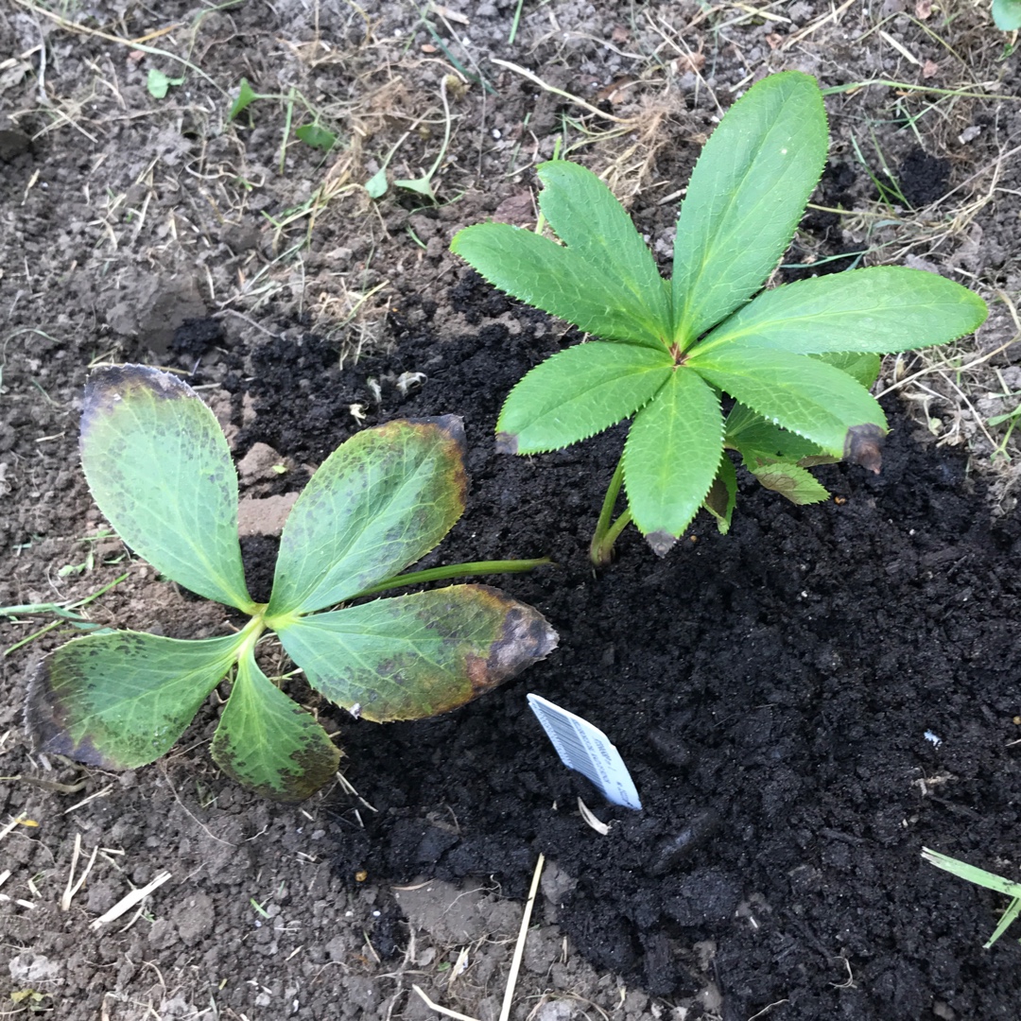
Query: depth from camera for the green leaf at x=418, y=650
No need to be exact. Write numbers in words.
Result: Forty-nine centimetres
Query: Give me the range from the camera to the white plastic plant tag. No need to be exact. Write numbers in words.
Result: Fifty-one centimetres
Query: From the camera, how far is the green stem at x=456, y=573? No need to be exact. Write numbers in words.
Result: Fifty-five centimetres
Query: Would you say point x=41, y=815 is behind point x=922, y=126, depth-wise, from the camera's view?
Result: No
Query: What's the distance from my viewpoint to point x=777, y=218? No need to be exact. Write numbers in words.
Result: Forty-eight centimetres
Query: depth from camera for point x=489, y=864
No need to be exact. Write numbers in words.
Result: Fifty-four centimetres
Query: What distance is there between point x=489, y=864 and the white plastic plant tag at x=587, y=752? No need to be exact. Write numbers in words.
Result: Eight centimetres
